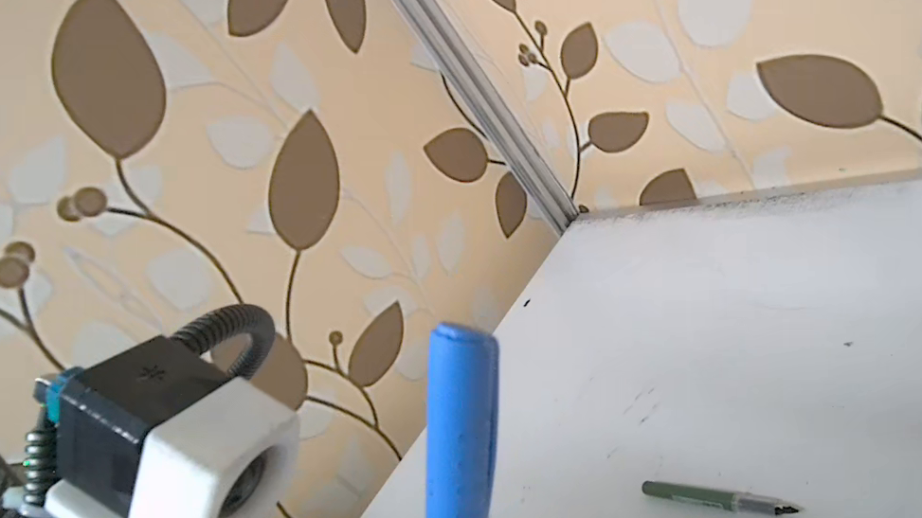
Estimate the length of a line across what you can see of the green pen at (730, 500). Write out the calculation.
True span ≈ 11.6 cm
Endpoints: (642, 489), (799, 509)
Span in pixels = √((799 − 642)² + (509 − 489)²) = 158 px
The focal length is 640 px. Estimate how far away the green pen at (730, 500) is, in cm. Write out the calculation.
Depth = focal length × true span / span in pixels = 640 × 11.6 / 158 = 47.0 cm
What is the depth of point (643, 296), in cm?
68.3
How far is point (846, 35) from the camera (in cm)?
53.6
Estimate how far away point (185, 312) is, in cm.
68.2
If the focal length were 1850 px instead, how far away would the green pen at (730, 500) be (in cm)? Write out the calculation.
Depth = focal length × true span / span in pixels = 1850 × 11.6 / 158 = 135.8 cm
